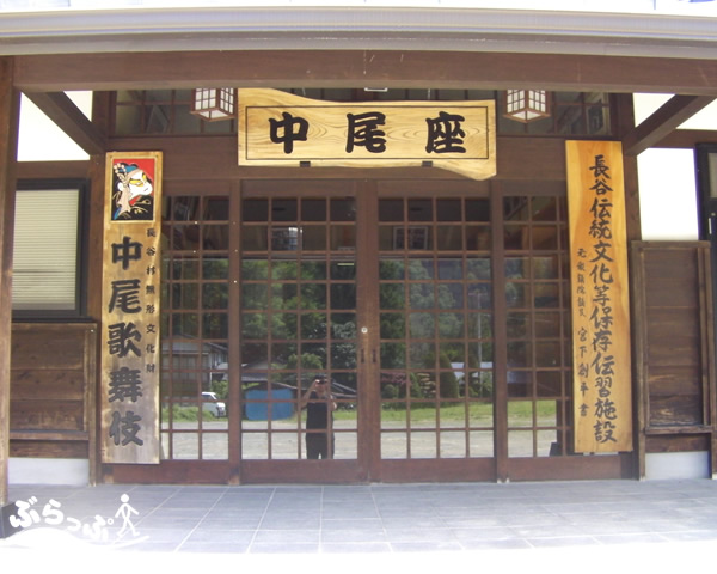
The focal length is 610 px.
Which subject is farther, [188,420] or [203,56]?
[188,420]

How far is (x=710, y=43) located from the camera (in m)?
4.11

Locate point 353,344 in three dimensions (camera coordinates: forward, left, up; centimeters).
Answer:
(596, 5, -57)

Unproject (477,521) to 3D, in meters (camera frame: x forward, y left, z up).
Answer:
(4.71, -0.92, -1.82)

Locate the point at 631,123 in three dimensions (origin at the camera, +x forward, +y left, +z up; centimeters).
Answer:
(595, -268, 160)

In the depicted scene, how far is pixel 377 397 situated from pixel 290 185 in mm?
2248

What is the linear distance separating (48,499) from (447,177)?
15.4 feet

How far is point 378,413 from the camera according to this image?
5859 mm

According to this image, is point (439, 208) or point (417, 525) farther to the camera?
point (439, 208)

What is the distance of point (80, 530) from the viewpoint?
175 inches

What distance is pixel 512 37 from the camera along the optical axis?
160 inches

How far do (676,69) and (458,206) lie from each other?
7.48 feet

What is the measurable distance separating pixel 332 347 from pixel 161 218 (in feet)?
6.86

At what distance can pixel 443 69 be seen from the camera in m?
4.30

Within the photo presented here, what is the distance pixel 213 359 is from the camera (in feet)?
19.4

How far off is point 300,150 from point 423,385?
254cm

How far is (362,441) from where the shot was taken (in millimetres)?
5828

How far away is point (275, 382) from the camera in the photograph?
235 inches

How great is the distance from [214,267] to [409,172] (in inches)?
83.8

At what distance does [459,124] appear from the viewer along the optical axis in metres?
5.63

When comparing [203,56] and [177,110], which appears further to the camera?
[177,110]
